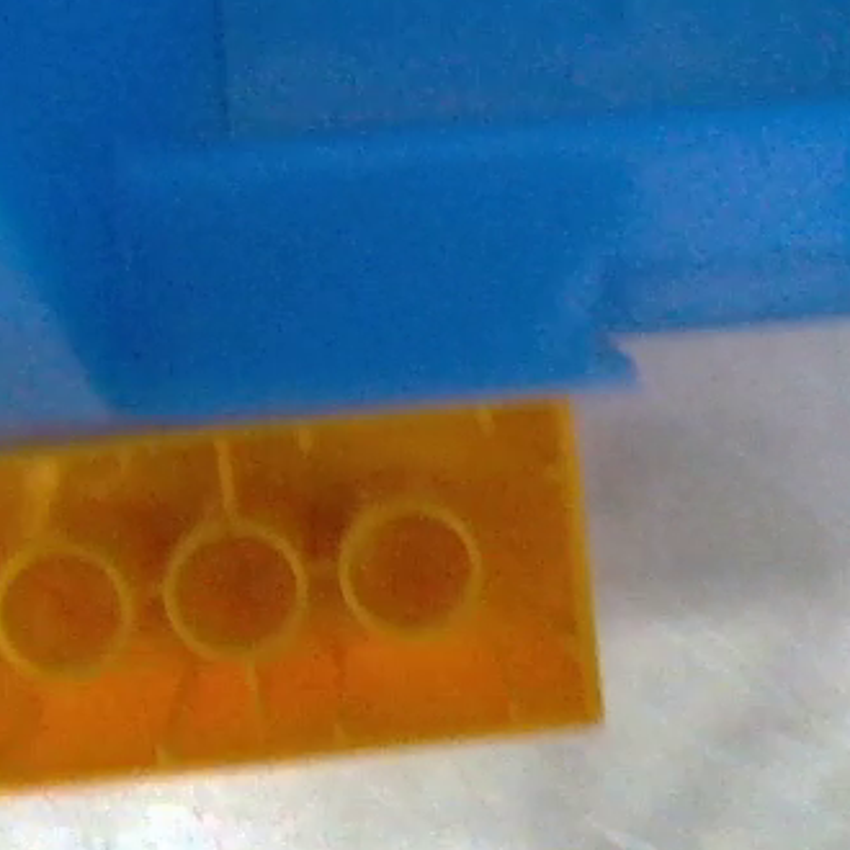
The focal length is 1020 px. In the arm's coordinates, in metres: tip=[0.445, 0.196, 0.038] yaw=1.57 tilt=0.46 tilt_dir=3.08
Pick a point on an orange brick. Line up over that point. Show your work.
Orange brick: pixel (238, 604)
Where the gripper would land: (382, 674)
Error right in the image ≈ -0.013 m
Error up in the image ≈ 0.006 m
Image right, in the arm's axes = (cos(yaw), sin(yaw)) = (cos(1.57), sin(1.57)) = (0.001, 1.000)
Image up, in the arm's axes = (-sin(yaw), cos(yaw)) = (-1.000, 0.001)
Move = error right · image right + error up · image up = -0.013 · (0.001, 1.000) + 0.006 · (-1.000, 0.001) = (-0.006, -0.013) m
Goal = tip + move = (0.445, 0.196) + (-0.006, -0.013) = (0.439, 0.183) m
Length of the move = √((-0.006)² + (-0.013)²) = 0.014 m
Already lined up (within 0.02 m)? 0.014 < 0.02, so yes
